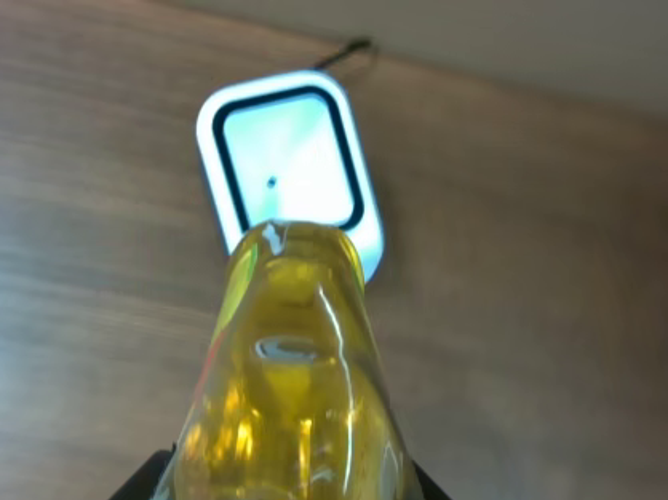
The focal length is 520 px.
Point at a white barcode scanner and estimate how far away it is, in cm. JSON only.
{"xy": [285, 160], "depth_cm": 28.9}
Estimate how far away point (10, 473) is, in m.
0.296
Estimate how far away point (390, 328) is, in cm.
35.0
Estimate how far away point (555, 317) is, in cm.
36.9
